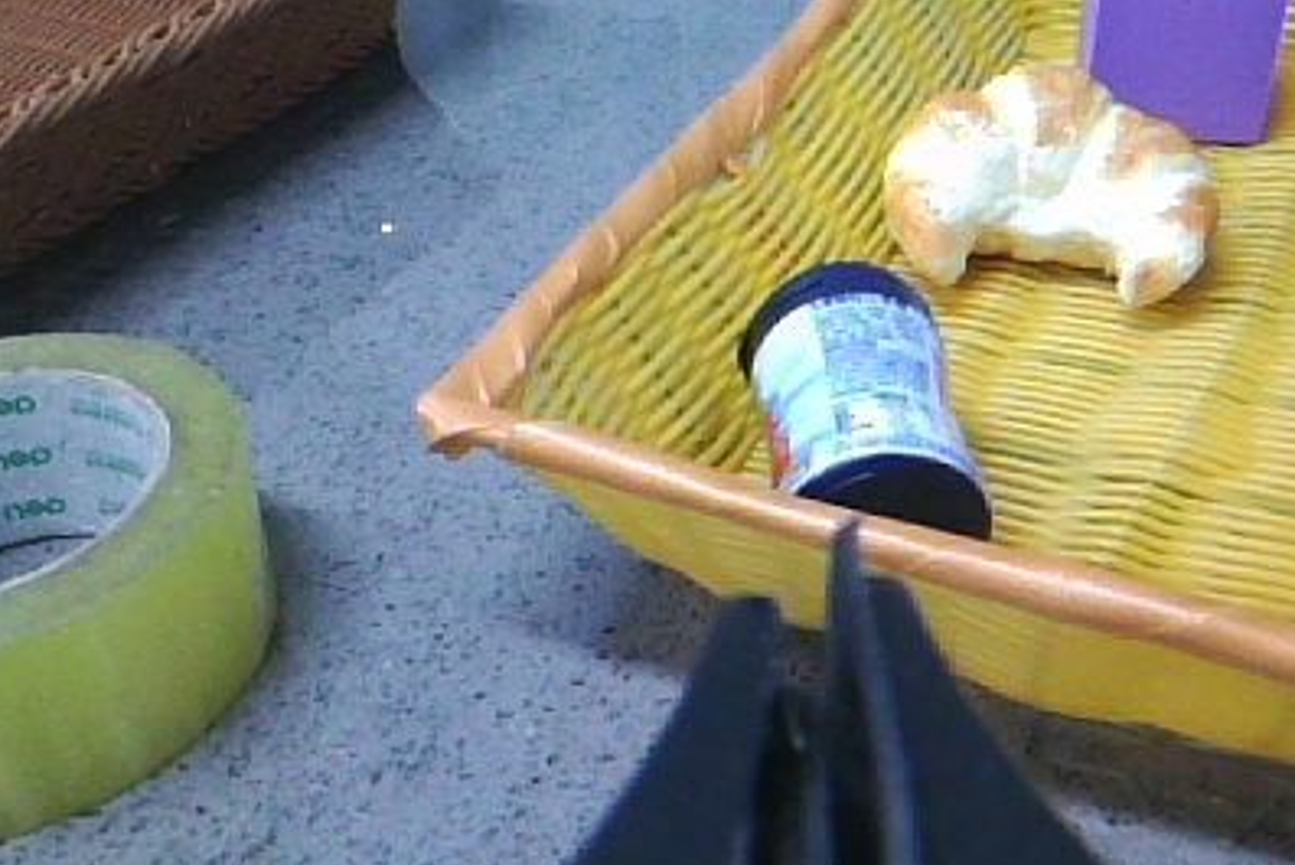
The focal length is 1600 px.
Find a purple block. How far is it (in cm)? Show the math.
Location: (1185, 1)
Endpoints: (1084, 11), (1282, 28)
Size in pixels = √((1282 - 1084)² + (28 - 11)²) = 199 px
Real size ≈ 6.3 cm
Distance from the camera = focal length · real size / size in pixels = 1600 · 6.3 / 199 = 50.7 cm
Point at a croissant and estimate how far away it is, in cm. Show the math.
Location: (1035, 164)
Endpoints: (889, 159), (1216, 198)
Size in pixels = √((1216 - 889)² + (198 - 159)²) = 329 px
Real size ≈ 9.4 cm
Distance from the camera = focal length · real size / size in pixels = 1600 · 9.4 / 329 = 45.7 cm
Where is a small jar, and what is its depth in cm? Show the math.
Location: (839, 350)
Endpoints: (772, 440), (944, 388)
Size in pixels = √((944 - 772)² + (440 - 388)²) = 180 px
Real size ≈ 4.0 cm
Distance from the camera = focal length · real size / size in pixels = 1600 · 4.0 / 180 = 35.6 cm
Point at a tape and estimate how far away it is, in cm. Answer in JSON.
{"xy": [27, 455], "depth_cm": 38.0}
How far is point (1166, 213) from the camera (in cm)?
45.5
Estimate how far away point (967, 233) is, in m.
0.462
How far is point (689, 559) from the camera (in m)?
0.344
